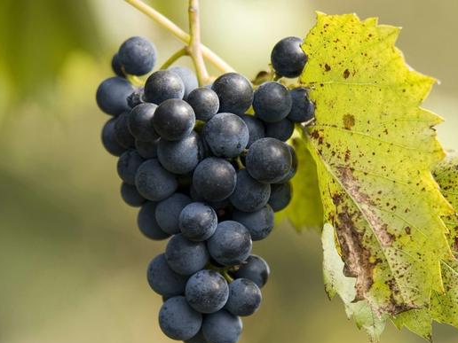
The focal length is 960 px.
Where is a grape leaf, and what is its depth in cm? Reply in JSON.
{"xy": [376, 162], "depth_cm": 33.1}
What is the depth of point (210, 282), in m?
0.34
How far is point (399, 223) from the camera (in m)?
0.33
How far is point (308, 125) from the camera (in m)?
0.35
